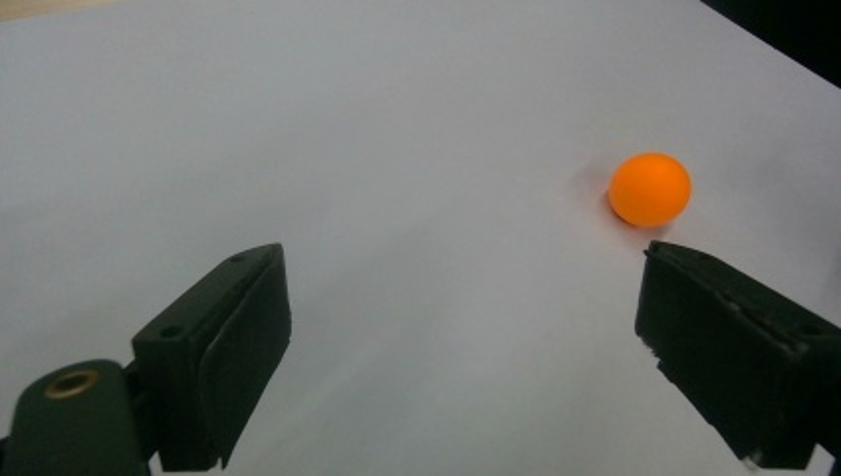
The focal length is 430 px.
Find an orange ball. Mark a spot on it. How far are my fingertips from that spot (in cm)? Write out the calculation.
Where the fingertips would meet: pixel (457, 266), depth ≈ 11.4 cm
Orange ball: pixel (649, 191), depth ≈ 21.9 cm
Forward = object depth − fingertip depth = 21.9 − 11.4 = 10.5 cm
Right of the fingertips ≈ 10.7 cm
Down from the fingertips ≈ -3.1 cm
Distance = √(forward² + right² + down²) = √(10.5² + 10.7² + (-3.1)²) = 15.3 cm
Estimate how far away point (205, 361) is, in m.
0.066
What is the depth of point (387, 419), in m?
0.164
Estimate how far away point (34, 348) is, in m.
0.152
